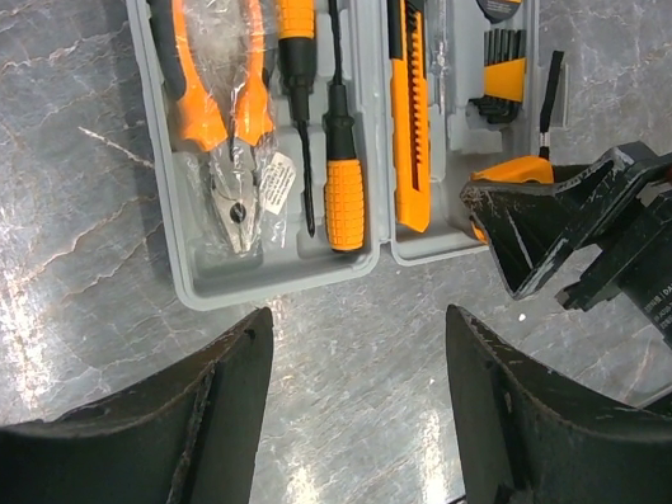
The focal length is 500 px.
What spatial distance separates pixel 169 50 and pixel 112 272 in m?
0.116

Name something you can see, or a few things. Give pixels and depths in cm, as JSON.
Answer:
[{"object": "utility knife", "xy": [409, 116], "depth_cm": 29.8}]

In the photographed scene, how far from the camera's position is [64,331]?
261mm

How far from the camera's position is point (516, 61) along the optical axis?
32.7 centimetres

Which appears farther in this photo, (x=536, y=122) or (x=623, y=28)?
(x=623, y=28)

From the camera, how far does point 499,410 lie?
3.48 inches

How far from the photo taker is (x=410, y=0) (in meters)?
0.281

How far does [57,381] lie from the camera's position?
0.869ft

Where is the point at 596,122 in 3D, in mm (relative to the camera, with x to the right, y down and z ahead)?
(217, -108, 401)

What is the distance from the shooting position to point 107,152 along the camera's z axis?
25.3 centimetres

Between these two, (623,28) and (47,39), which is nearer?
(47,39)

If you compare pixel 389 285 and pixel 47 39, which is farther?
pixel 389 285

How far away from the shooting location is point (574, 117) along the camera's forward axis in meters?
0.388

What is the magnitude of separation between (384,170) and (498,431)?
222mm

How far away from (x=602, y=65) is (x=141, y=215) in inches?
14.43

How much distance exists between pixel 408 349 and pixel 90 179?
23.3cm

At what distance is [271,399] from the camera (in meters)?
0.322

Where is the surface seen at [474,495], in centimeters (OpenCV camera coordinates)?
(3.1, 5.5, 10.9)
